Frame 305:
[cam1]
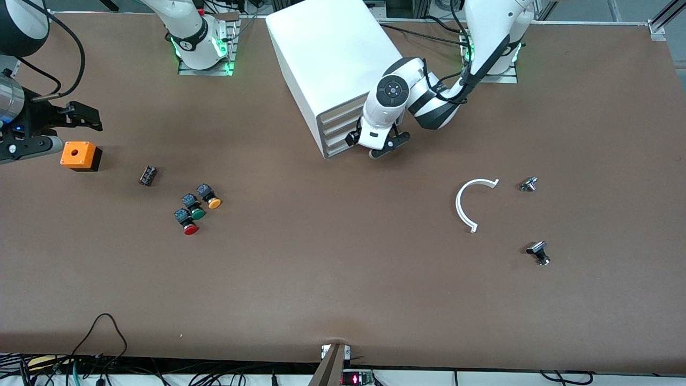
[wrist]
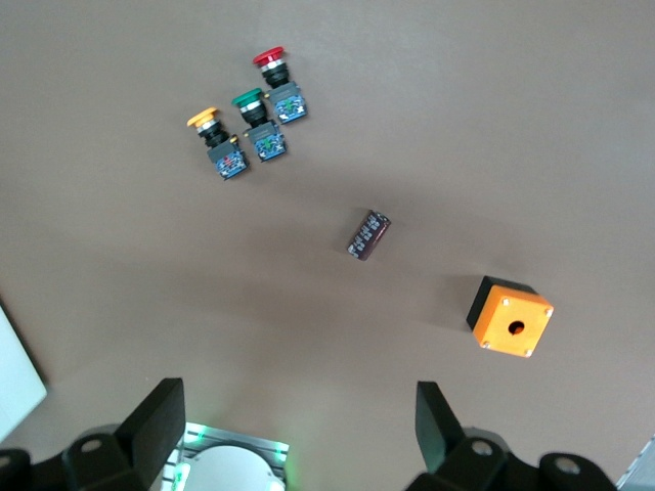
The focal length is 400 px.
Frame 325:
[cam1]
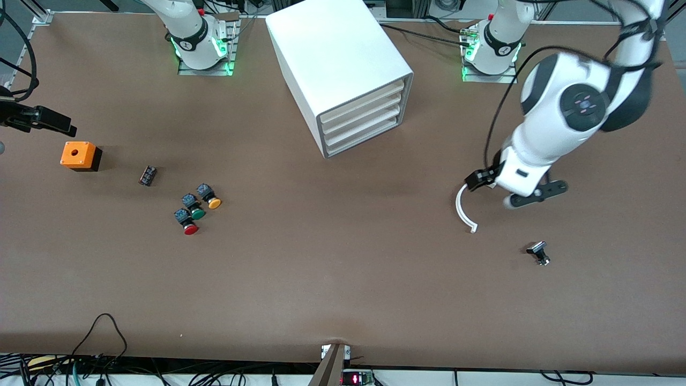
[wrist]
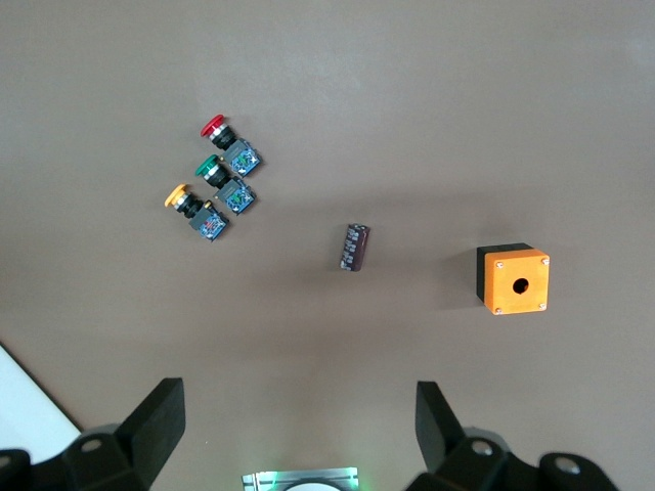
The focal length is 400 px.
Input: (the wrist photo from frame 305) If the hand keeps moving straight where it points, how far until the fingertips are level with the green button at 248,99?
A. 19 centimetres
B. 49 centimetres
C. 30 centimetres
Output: C. 30 centimetres
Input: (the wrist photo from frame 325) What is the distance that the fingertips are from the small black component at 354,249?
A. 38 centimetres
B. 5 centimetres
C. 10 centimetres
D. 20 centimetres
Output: A. 38 centimetres
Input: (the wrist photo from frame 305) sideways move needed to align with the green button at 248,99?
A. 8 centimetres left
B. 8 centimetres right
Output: A. 8 centimetres left
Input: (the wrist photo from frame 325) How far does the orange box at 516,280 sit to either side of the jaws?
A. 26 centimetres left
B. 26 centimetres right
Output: B. 26 centimetres right
